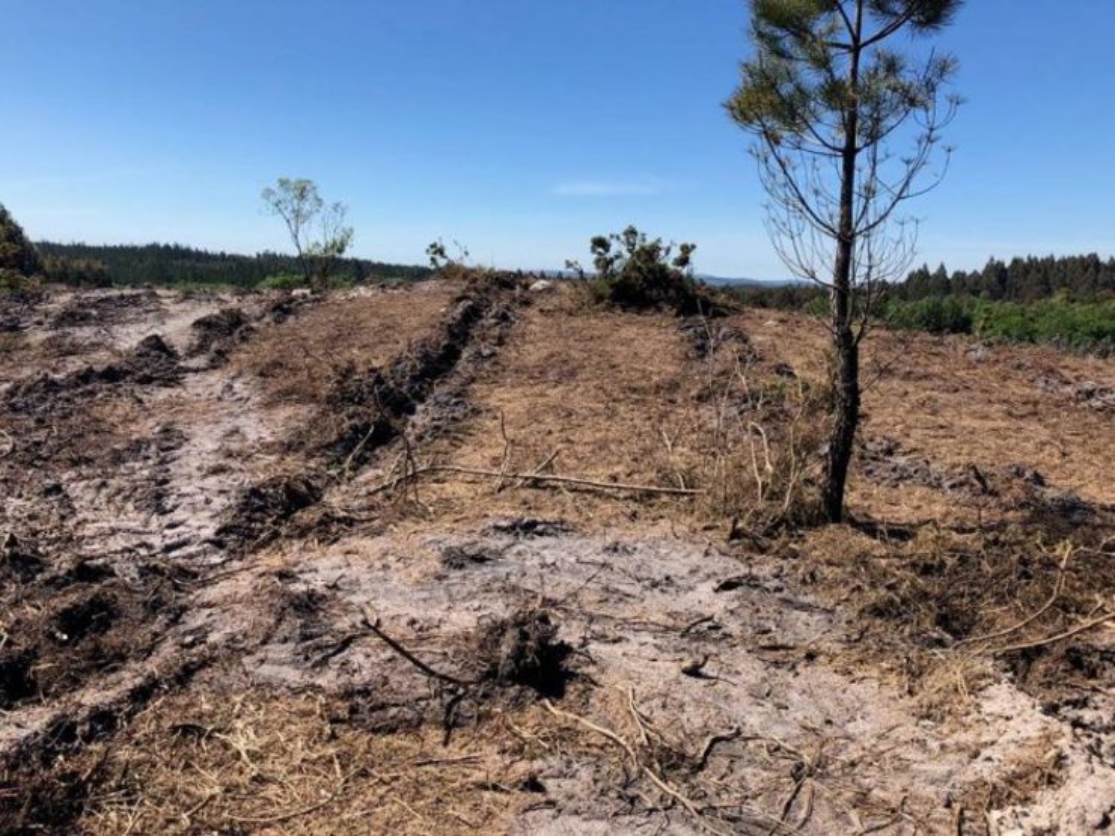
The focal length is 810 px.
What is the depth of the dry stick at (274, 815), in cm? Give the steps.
Opposite edges: (228, 820), (336, 798)
Actual span ≈ 36.5 cm
Span in pixels = √((336 - 228)² + (820 - 798)²) = 110 px
Distance = focal length · actual span / span in pixels = 810 · 36.5 / 110 = 268.8 cm
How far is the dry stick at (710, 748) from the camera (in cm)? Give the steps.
Opposite edges: (694, 766), (738, 727)
Actual span ≈ 22.5 cm
Span in pixels = √((738 - 694)² + (766 - 727)²) = 59 px
Distance = focal length · actual span / span in pixels = 810 · 22.5 / 59 = 308.9 cm
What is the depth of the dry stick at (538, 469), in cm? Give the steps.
Opposite edges: (520, 484), (560, 449)
Actual span ≈ 38.3 cm
Span in pixels = √((560 - 520)² + (484 - 449)²) = 53 px
Distance = focal length · actual span / span in pixels = 810 · 38.3 / 53 = 585.3 cm
